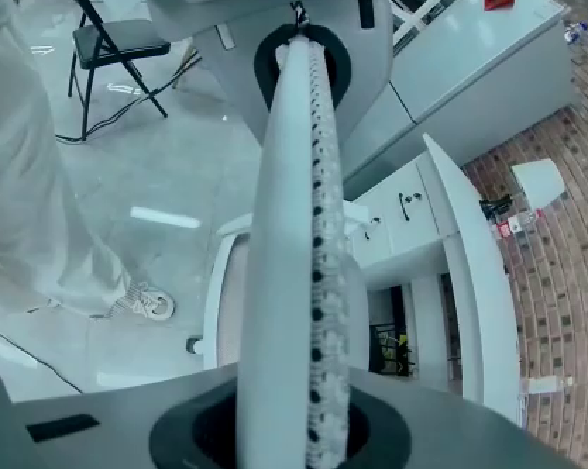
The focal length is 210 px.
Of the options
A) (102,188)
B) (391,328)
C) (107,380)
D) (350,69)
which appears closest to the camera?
(350,69)

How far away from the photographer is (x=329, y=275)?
0.185 feet

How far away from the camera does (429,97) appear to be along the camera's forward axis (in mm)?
776

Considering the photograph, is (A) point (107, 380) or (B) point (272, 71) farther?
(A) point (107, 380)

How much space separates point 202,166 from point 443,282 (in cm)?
147.8

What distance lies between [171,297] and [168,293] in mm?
26

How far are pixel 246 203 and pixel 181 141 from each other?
47.6 cm

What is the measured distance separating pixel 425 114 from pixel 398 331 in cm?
122.9

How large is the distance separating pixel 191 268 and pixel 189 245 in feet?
0.315

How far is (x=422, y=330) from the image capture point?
89.3 cm

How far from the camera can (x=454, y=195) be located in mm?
563

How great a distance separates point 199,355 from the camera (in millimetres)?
676

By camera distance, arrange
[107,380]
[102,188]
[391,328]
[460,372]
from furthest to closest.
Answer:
[391,328] → [460,372] → [102,188] → [107,380]

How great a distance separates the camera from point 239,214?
989mm

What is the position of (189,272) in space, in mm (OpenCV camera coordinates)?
(-415, 148, 778)

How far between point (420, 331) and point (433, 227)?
0.610 metres

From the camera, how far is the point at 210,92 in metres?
1.213

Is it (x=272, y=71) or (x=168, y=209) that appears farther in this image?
(x=168, y=209)

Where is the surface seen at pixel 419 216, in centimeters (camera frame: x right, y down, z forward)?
(41.7, -6.6, 65.3)

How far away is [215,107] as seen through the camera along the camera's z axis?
117.7cm

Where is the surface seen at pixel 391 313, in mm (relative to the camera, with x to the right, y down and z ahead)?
(651, 516, 1285)

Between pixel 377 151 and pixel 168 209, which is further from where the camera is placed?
pixel 377 151

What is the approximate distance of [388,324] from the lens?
3.959ft
